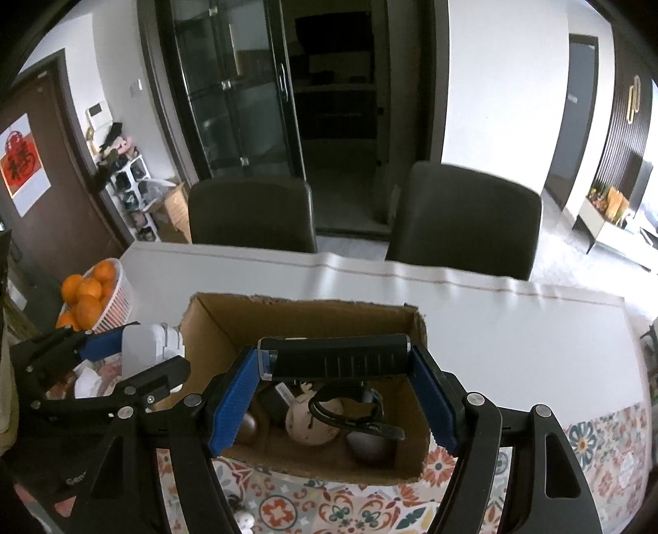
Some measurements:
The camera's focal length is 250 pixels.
[request] What's nearer the camera in this picture, the black flashlight at (x=335, y=357) or pixel (x=432, y=324)? Tell me briefly.
[reply] the black flashlight at (x=335, y=357)
[request] How far does pixel (x=207, y=129) lie from the point of view of this shot? Report lengths in mm. Tell me briefly.
[reply] Looks like 1203 millimetres.
[request] If I'm looking through this camera, how far away is pixel (x=143, y=398)? Report lengths in mm. Tell me briefly.
[reply] Looks like 91 millimetres.
[request] between pixel (x=489, y=328) and pixel (x=263, y=129) which is further from camera
Answer in a sentence.
[reply] It's pixel (x=263, y=129).
[request] What's the depth to pixel (x=115, y=296)? Report lengths in mm. Tell me briefly.
[reply] 374 millimetres, roughly.
[request] pixel (x=515, y=170) further than 630 millimetres from cam
Write 1 for yes and 0 for no.
[reply] 1
